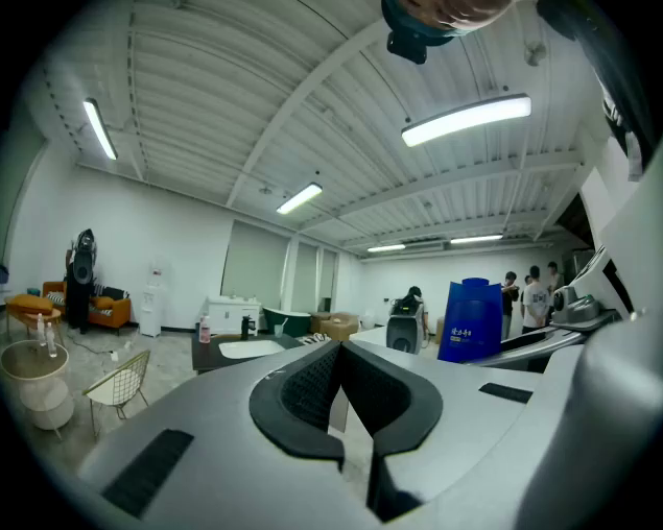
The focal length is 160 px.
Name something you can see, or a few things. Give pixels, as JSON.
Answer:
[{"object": "blue bottle", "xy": [470, 321]}]

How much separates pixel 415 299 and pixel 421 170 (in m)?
1.689

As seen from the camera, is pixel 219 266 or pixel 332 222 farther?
pixel 332 222

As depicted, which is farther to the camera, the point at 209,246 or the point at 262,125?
the point at 209,246

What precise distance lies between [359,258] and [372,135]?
485.9 cm

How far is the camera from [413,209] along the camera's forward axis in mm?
2718

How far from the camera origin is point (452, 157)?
137.3cm

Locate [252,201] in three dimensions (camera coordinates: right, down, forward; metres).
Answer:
(-1.663, -1.320, 2.971)

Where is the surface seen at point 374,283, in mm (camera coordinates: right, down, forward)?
(1562, 671, 5598)

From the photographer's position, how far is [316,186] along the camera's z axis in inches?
75.86

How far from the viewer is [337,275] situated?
202.37 inches

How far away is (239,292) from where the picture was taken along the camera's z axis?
10.421 ft

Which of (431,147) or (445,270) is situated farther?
(445,270)

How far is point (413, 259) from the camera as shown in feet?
15.511

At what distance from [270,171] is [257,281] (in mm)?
2430

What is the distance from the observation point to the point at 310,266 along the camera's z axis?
15.036 feet

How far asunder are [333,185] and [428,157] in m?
1.421

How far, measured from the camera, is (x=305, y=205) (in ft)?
10.056
